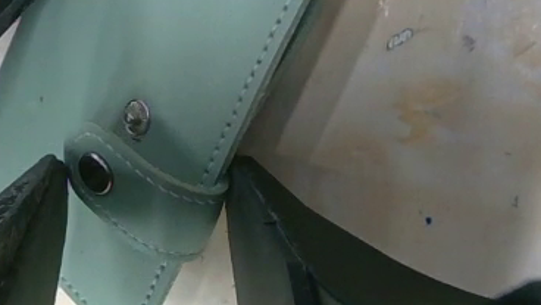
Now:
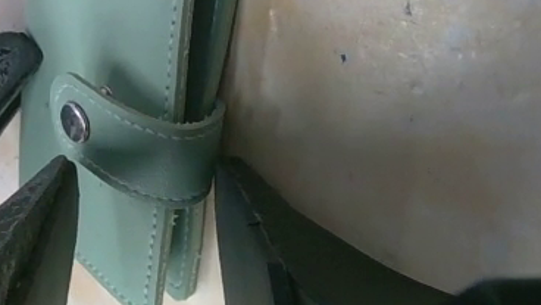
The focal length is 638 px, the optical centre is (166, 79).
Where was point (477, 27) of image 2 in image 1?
out of view
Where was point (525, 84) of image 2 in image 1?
out of view
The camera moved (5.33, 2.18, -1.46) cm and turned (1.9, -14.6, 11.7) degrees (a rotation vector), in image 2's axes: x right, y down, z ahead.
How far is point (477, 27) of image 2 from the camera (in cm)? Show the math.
In image 1: out of view, so can't triangulate
Depth ≈ 10.1 cm
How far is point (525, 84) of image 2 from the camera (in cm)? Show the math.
In image 1: out of view, so can't triangulate
Depth ≈ 9.7 cm
